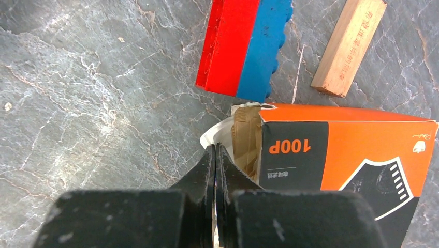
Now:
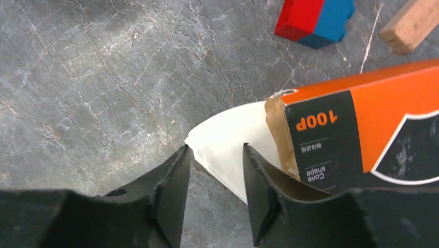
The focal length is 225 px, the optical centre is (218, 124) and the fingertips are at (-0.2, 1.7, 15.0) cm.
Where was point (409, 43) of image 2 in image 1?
[340, 93]
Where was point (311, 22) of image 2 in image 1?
[233, 87]
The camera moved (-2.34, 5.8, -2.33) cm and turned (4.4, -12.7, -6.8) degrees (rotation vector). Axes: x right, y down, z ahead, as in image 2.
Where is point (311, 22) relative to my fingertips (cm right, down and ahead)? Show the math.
Match in image 1: (233, 87)
Lens distortion: small
With the camera's turn undone = (233, 87) rotated by (-4.4, 12.7, 6.8) degrees = (288, 109)
Parallax in y = 109 - 22 = 87 px
Pixels from centre = 109 - 124 = -15 px
Depth = (focal length · move down - pixels from centre · move ahead) / parallax = (225 · 5.8 - (-15) · (-2.33)) / 87 = (1305 - 34.95) / 87 = 1270.05 / 87 = 14.6 cm
Right of the camera ≈ 6.1 cm
Down from the camera ≈ -6.7 cm
Offset = (right, down, depth) - fingertips = (6.1, -6.7, 14.6) - (-0.2, 1.7, 15.0) = (6.3, -8.4, -0.4) cm
Would closing now pinch that exact spot? no
